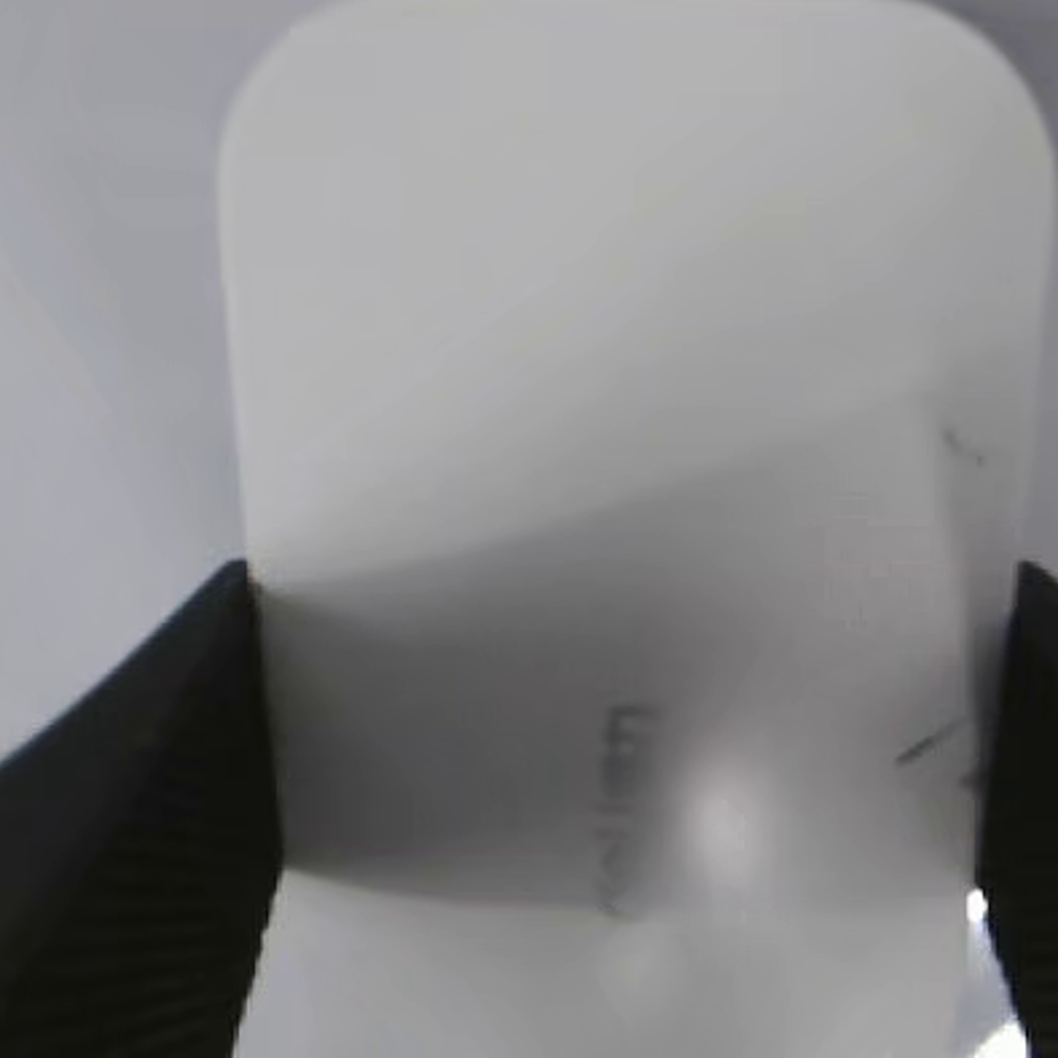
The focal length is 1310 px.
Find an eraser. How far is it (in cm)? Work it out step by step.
Location: (635, 444)
Edge pixels: (245, 522), (1011, 522)
Apparent span = 1011 - 245 = 766 px
Actual span ~ 5.9 cm
Distance from the camera = focal length * actual span / apparent span = 1310 * 5.9 / 766 = 10.1 cm
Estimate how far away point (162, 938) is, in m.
0.08
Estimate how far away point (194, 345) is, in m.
0.15
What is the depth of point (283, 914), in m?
0.11
